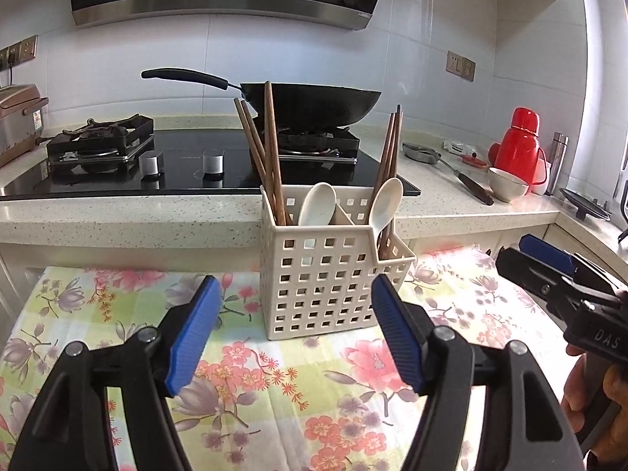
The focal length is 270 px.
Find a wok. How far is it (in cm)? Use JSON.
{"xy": [303, 106], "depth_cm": 46.2}
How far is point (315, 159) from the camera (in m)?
0.532
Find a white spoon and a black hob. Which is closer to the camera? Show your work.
White spoon: at (320, 201), depth ≈ 27.3 cm
Black hob: at (182, 146), depth ≈ 54.9 cm
Compare the depths: 27.3 < 54.9
Closer: white spoon
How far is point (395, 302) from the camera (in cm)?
9.8
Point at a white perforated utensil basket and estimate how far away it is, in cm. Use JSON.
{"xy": [318, 273], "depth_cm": 23.3}
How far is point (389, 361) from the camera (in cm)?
25.7
